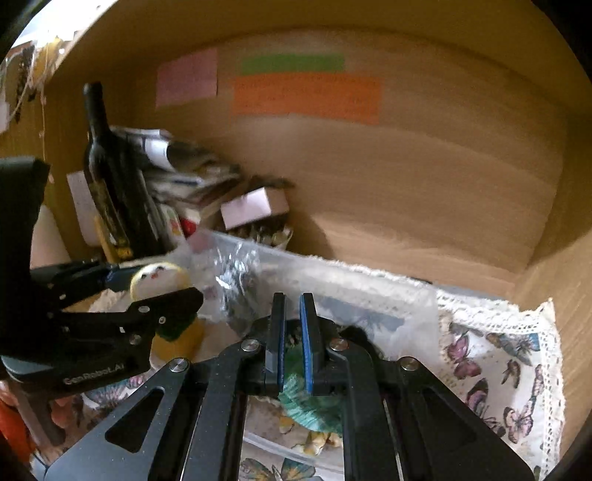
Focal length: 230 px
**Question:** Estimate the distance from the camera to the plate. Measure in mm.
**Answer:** no plate visible

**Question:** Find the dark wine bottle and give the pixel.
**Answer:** (x=107, y=178)

